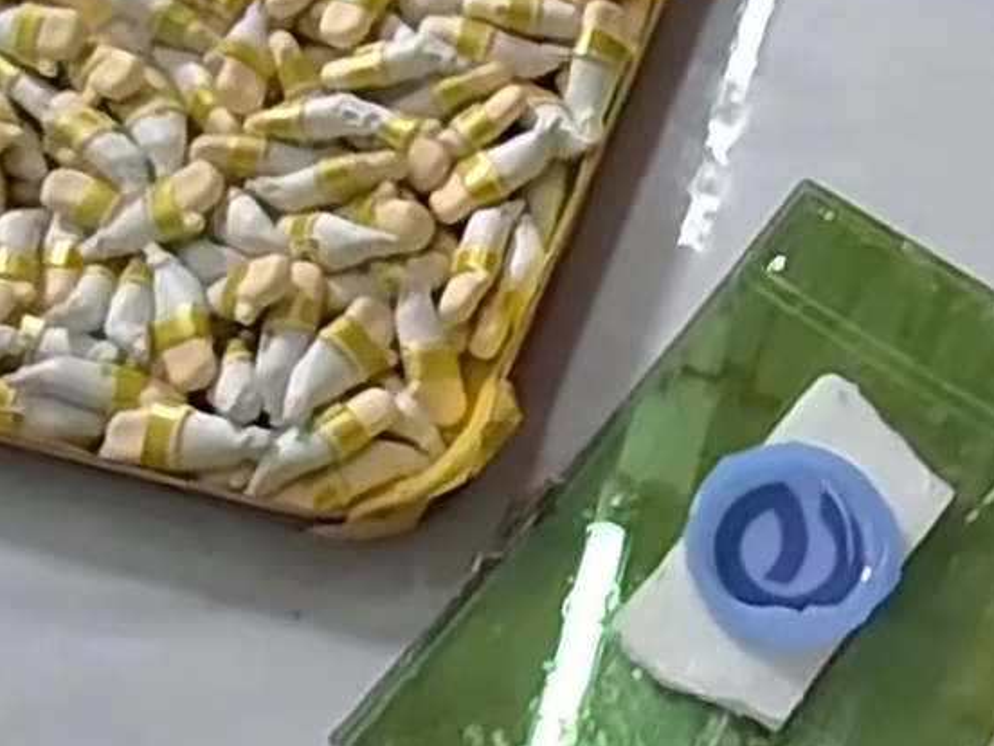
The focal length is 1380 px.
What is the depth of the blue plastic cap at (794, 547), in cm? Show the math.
Edge pixels: (680, 546), (907, 546)
Physical size ~ 2.9 cm
Size in the image = 907 - 680 = 227 px
Depth = focal length * physical size / size in the image = 1380 * 2.9 / 227 = 17.6 cm
